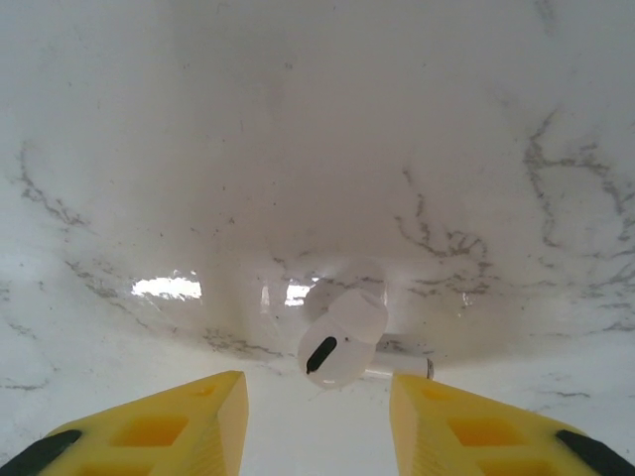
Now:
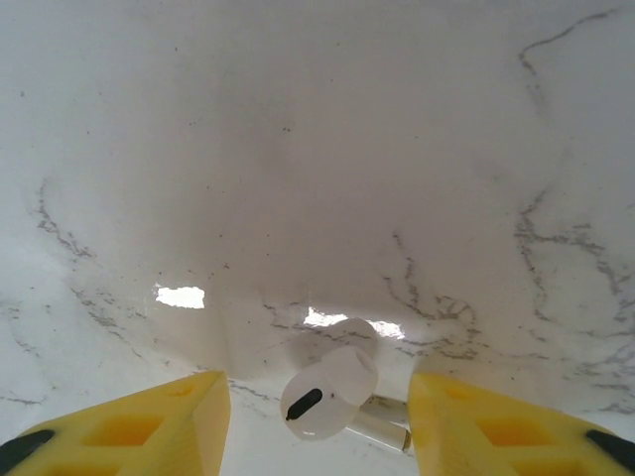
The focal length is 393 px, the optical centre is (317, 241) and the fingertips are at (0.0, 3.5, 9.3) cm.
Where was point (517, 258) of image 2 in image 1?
[526, 185]
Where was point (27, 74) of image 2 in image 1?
out of view
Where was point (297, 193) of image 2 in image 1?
[301, 136]
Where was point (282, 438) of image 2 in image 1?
[300, 392]
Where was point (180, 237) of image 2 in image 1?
[180, 195]
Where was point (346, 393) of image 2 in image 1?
[364, 336]
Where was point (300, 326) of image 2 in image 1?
[311, 277]
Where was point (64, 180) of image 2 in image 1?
[48, 142]
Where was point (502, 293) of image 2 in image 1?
[512, 222]
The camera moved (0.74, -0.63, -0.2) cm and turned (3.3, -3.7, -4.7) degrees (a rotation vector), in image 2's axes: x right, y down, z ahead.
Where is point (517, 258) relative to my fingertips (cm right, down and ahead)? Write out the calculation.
Match in image 1: (526, 185)
Lens distortion: small
Corrected for the turn = (526, 185) rotated by (-3.3, 3.7, 4.7) degrees = (562, 225)
Parallax in x = 562 - 517 = 45 px
Pixels from centre = 562 - 317 = 245 px
Depth = (focal length * move right - pixels from centre * move ahead) / parallax = (393 * 0.74 - 245 * (-0.2)) / 45 = (290.82 - (-49)) / 45 = 339.82 / 45 = 7.6 cm
Right of the camera = (x - centre x) * depth / focal length = (517 - 317) * 7.6 / 393 = 3.9 cm
Down from the camera = (y - centre y) * depth / focal length = (258 - 241) * 7.6 / 393 = 0.3 cm
Offset = (right, down, depth) - fingertips = (3.9, 0.3, 7.6) - (0.0, 3.5, 9.3) = (3.9, -3.2, -1.7) cm
Would closing now pinch that exact spot? no
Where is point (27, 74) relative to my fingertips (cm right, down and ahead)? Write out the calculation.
Match in image 1: out of view, so can't triangulate
Depth ~ 7.5 cm
Right of the camera = (x - centre x) * depth / focal length = (27 - 317) * 7.5 / 393 = -5.5 cm
Down from the camera = (y - centre y) * depth / focal length = (74 - 241) * 7.5 / 393 = -3.2 cm
Offset = (right, down, depth) - fingertips = (-5.5, -3.2, 7.5) - (0.0, 3.5, 9.3) = (-5.5, -6.7, -1.8) cm
Would closing now pinch that exact spot? no
